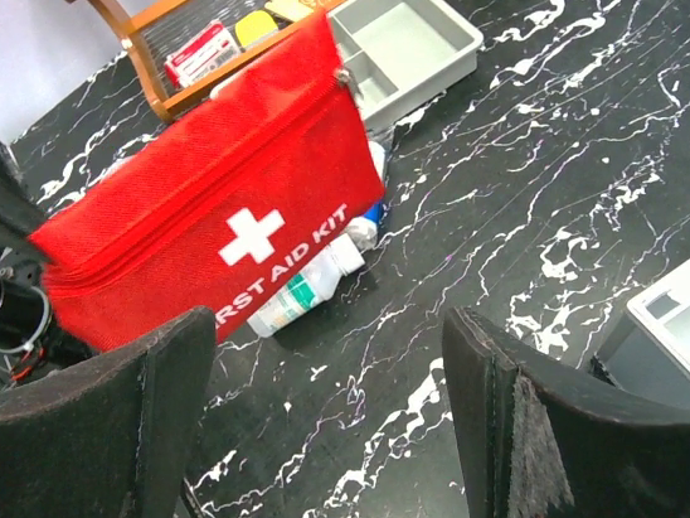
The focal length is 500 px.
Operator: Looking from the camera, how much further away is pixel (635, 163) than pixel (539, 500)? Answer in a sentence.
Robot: I'd say 302 mm.
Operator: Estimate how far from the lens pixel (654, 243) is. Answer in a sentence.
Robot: Its depth is about 350 mm.
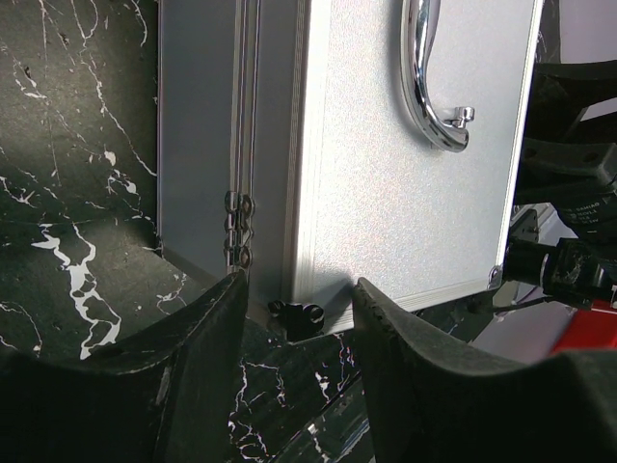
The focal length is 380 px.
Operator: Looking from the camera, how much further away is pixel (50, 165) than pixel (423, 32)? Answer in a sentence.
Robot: I'd say 74 mm.
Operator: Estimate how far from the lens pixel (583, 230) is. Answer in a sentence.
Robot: Its depth is about 270 mm.
